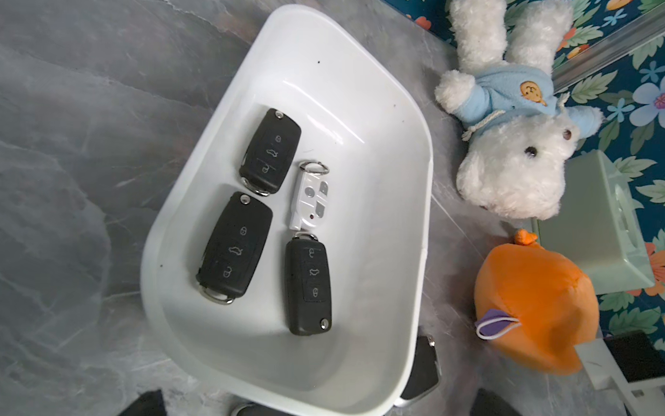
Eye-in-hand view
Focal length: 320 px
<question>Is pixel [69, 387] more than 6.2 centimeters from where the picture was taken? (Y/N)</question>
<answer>Y.</answer>
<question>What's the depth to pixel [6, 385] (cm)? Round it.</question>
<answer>14 centimeters.</answer>
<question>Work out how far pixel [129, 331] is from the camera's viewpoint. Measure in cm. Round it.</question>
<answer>17 centimeters.</answer>
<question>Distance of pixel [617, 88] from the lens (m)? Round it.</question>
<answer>0.65 meters.</answer>
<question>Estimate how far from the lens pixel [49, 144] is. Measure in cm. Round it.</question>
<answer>18 centimeters.</answer>
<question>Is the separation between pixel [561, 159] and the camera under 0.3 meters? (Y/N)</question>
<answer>N.</answer>
